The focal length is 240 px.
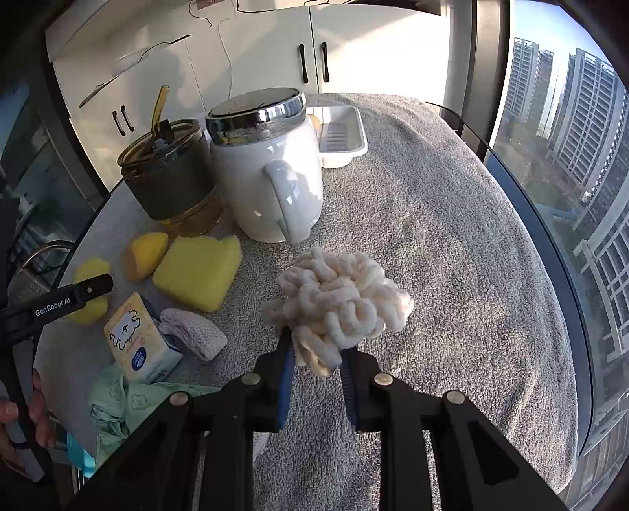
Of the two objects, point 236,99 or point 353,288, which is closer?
point 353,288

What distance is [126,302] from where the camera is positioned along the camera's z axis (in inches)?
6.34

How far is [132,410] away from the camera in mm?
98

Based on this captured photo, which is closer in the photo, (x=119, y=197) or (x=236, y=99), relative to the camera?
(x=236, y=99)

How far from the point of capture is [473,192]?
0.778 ft

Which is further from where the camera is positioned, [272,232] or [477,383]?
[272,232]

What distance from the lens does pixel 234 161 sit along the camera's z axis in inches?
5.77

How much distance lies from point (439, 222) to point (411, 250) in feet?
0.173

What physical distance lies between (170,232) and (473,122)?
2.615 feet

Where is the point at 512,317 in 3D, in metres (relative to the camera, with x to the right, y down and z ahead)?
(0.164, 0.037, 0.149)

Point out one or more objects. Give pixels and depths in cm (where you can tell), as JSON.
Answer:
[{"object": "green bag", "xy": [118, 405]}, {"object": "knitted cloth", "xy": [193, 332], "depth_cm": 14.5}, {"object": "white lidded mug", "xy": [267, 169], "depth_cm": 14.3}, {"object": "sponge", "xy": [197, 275], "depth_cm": 17.0}, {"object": "yellow tissue pack", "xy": [138, 342], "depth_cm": 13.9}]

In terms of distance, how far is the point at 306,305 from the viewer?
0.361 feet

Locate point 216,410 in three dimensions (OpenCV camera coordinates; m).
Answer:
(-0.030, 0.041, 0.059)

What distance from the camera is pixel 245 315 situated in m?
0.175

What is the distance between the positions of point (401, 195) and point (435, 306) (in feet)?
0.427

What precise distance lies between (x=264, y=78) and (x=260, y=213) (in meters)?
0.636

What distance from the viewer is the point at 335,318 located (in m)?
0.106

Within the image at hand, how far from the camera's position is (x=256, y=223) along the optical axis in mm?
194
